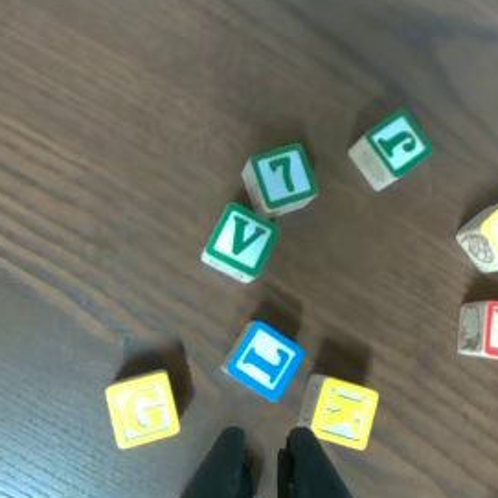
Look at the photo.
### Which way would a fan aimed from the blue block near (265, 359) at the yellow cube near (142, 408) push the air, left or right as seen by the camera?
Left

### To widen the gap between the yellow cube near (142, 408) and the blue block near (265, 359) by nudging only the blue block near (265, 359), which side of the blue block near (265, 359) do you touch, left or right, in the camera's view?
Left

